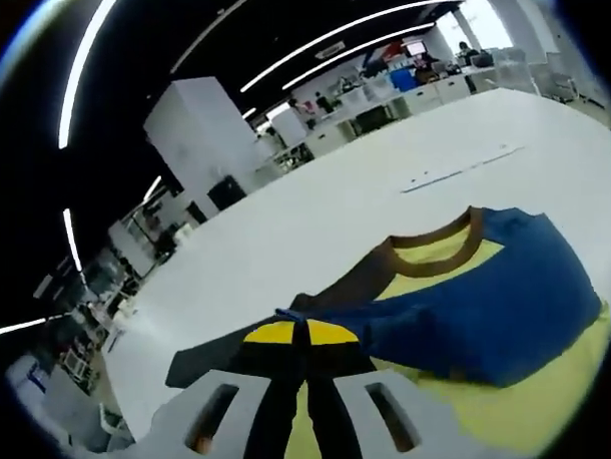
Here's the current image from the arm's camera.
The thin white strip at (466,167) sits 293 millimeters from the camera.
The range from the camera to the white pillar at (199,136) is 2386 millimeters.
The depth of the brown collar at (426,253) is 220 millimeters.
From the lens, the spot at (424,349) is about 121 millimeters away.
